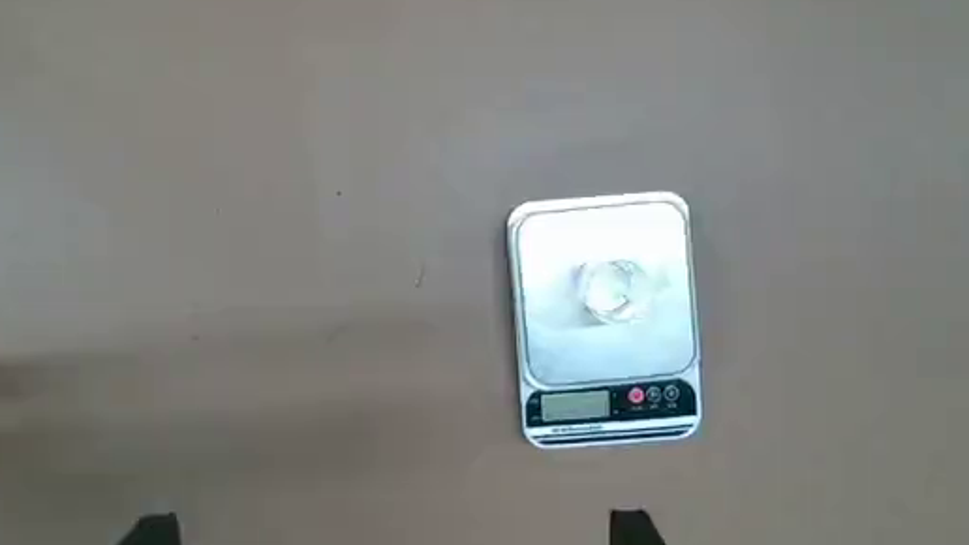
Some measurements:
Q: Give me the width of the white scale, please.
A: 0.144 m
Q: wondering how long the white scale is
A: 0.201 m
